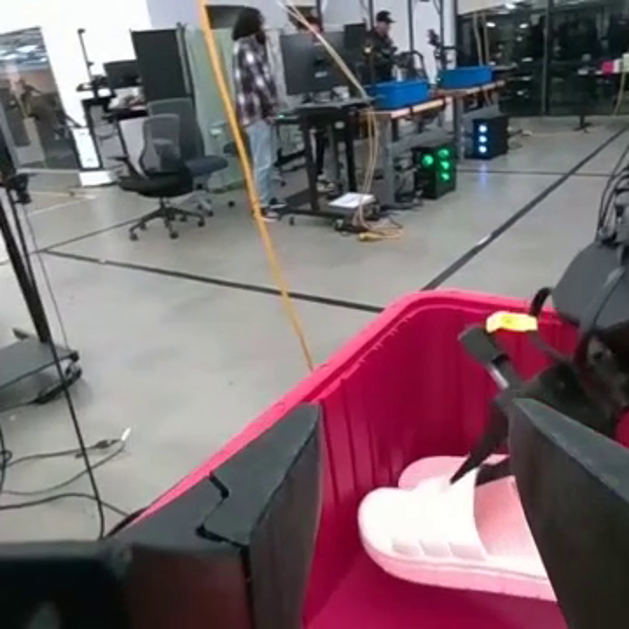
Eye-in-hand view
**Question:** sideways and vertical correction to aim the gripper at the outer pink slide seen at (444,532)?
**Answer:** 54 mm right, 251 mm down

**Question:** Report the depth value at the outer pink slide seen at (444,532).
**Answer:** around 442 mm

